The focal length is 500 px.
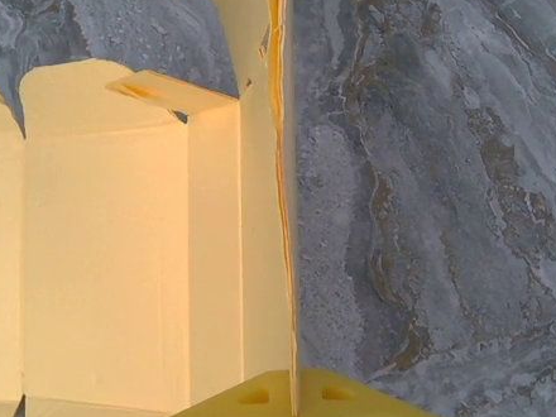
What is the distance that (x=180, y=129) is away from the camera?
0.821 ft

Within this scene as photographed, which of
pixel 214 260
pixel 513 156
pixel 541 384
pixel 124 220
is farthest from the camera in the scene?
pixel 513 156

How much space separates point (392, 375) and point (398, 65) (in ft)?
0.70

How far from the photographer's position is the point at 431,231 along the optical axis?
0.33 metres

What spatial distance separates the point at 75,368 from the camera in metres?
0.26

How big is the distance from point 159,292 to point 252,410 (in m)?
0.18

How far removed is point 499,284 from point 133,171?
242mm

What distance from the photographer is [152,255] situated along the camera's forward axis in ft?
0.82

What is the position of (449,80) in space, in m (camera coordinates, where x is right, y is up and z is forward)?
(0.125, 0.094, 0.357)

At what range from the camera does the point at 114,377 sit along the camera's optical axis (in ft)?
0.82

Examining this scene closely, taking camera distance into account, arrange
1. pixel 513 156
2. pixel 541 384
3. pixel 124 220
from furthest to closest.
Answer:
1. pixel 513 156
2. pixel 541 384
3. pixel 124 220

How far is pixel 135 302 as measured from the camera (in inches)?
9.92

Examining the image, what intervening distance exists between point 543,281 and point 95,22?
35.1cm

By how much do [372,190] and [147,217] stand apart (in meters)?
0.15

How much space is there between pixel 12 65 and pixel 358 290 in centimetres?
26.6

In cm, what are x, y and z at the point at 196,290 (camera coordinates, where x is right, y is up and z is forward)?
(-3.9, -3.9, 23.9)

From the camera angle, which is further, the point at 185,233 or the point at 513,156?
the point at 513,156

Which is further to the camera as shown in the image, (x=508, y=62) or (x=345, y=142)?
(x=508, y=62)

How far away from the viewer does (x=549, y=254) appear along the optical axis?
33.2 centimetres

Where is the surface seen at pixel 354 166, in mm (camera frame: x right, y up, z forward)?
(51, 29, 332)

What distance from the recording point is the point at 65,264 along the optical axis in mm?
264

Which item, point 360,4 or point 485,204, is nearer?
point 485,204

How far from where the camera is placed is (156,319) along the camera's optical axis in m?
0.25
